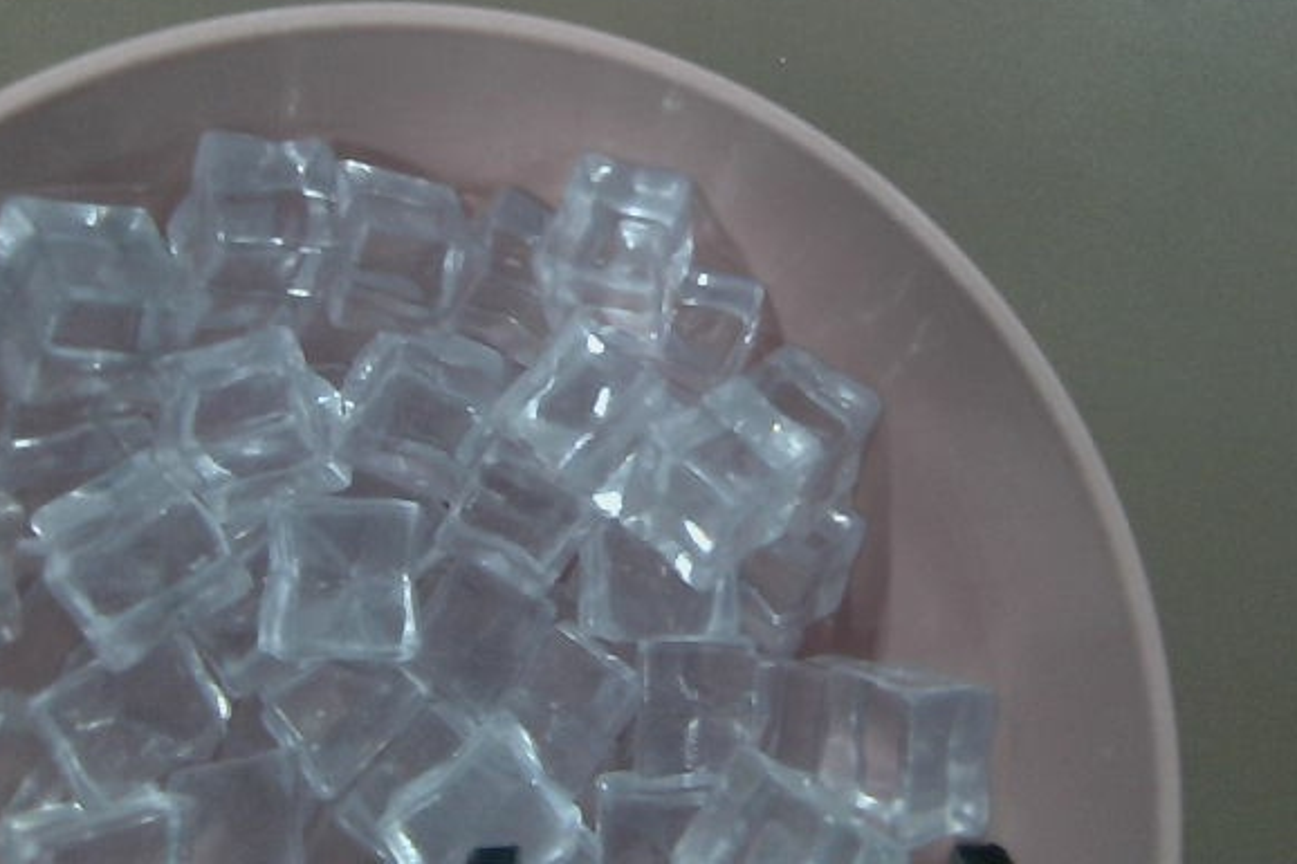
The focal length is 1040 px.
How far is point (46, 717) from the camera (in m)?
0.15
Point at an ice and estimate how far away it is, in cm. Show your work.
Position in the image: (339, 550)
Endpoints: (337, 499), (337, 658)
Size in pixels = 658 - 499 = 159 px
True size ≈ 2.5 cm
Distance from the camera = focal length · true size / size in pixels = 1040 · 2.5 / 159 = 16.4 cm
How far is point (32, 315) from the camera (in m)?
0.15
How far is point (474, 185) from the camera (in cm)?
17.6
